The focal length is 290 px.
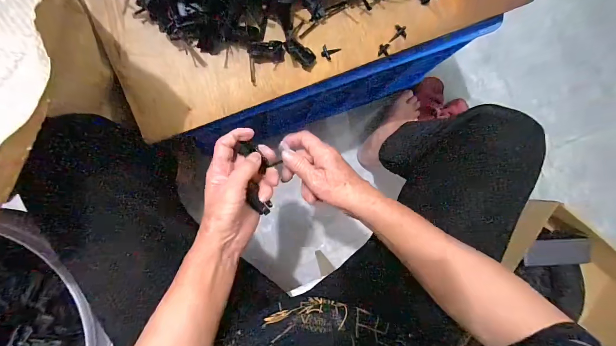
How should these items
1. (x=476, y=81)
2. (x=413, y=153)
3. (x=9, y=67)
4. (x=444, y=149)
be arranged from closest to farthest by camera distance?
(x=9, y=67) < (x=444, y=149) < (x=413, y=153) < (x=476, y=81)

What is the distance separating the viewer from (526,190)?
0.331 metres

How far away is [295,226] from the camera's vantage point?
73.6 cm

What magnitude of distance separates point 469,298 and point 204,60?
0.430m

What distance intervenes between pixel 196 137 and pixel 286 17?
0.215 m

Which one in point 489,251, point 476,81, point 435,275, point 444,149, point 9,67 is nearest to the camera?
point 9,67

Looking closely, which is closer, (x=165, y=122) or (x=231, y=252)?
(x=231, y=252)

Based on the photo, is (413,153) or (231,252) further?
(413,153)

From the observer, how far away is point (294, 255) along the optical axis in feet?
2.376

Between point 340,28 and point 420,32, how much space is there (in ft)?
0.426

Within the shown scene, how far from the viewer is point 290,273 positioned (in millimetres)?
711

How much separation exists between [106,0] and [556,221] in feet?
2.543

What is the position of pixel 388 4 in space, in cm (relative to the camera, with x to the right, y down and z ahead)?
(12.2, -25.4, 43.1)

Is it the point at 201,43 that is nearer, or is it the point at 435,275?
the point at 435,275

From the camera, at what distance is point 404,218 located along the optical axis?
31.4cm

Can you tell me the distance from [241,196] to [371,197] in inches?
5.67

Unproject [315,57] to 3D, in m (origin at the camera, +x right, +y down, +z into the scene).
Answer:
(0.011, -0.167, 0.413)

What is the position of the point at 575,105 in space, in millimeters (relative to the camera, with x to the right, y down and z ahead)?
(835, -211, 893)

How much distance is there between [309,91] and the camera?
44.0 cm

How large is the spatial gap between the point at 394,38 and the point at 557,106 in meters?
0.810

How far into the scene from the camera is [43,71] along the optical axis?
20.2cm

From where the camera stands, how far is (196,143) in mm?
404

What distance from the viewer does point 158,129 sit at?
0.383m
